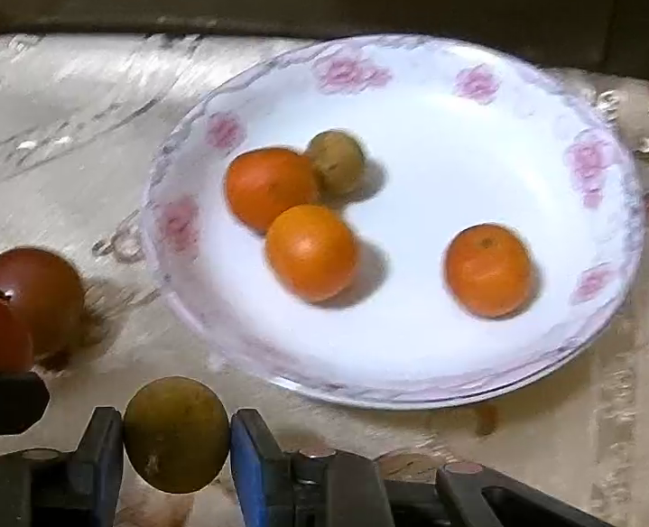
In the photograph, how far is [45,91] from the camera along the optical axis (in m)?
0.341

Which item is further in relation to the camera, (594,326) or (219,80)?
(219,80)

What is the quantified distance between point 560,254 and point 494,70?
0.091m

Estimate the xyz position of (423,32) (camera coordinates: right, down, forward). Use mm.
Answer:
(52, -113, 317)

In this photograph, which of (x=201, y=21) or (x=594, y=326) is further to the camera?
(x=201, y=21)

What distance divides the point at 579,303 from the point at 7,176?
0.263m

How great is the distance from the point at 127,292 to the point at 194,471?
13.8cm

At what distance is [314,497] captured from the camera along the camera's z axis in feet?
0.319

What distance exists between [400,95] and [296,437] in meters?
0.160

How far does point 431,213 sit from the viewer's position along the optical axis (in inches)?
10.15

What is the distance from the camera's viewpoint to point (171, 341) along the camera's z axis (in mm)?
238

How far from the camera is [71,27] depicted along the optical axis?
367 mm

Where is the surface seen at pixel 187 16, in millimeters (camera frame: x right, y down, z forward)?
(-71, -136, 344)

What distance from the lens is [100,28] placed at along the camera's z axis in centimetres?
36.4

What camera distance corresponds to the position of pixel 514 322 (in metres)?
0.219

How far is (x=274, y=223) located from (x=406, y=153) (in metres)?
0.079

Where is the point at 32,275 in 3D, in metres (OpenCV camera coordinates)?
(-0.100, 0.004, 0.216)

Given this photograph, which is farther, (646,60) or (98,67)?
(98,67)

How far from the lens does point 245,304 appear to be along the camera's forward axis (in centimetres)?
23.1

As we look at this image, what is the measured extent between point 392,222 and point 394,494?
0.174m

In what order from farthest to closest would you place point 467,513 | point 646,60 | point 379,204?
point 646,60, point 379,204, point 467,513

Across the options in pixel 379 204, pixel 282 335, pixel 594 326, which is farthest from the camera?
pixel 379 204

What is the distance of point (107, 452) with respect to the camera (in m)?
0.108
